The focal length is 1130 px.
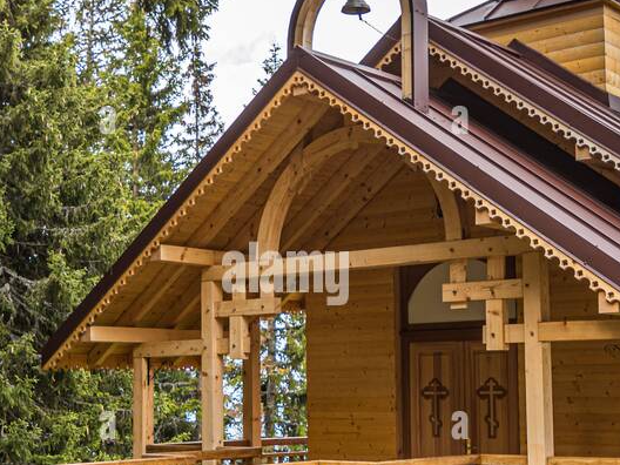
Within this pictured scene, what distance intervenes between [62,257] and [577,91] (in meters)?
8.67

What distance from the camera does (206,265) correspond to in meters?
10.6

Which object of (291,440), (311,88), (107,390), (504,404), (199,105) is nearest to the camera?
(311,88)

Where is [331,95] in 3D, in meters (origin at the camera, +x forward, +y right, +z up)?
(9.16, 0.17, 1.08)

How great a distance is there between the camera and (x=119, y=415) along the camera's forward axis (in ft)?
64.0

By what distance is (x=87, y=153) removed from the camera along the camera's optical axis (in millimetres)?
19105

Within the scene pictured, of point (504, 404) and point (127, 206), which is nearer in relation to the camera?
point (504, 404)

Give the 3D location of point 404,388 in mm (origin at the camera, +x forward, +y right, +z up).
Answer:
(11663, 981, -1620)

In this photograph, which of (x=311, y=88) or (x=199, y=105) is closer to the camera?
(x=311, y=88)

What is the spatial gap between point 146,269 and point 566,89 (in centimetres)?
535

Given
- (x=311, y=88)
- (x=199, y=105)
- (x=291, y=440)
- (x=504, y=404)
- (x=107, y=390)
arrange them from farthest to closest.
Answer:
(x=199, y=105)
(x=107, y=390)
(x=291, y=440)
(x=504, y=404)
(x=311, y=88)

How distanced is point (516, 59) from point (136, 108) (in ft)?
33.6

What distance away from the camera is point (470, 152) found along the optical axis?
8.92 meters

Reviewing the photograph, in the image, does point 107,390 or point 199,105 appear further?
point 199,105

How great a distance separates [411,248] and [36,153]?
9.94 metres

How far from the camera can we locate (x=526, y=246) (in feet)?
28.2

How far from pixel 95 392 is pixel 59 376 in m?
0.66

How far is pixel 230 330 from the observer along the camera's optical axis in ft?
33.8

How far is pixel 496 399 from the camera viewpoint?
11.1m

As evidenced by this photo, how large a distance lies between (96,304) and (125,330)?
57 centimetres

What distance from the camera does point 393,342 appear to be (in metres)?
11.7

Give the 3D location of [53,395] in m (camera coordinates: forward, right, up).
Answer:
(18.25, -4.20, -2.66)

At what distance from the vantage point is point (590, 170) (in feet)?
37.1
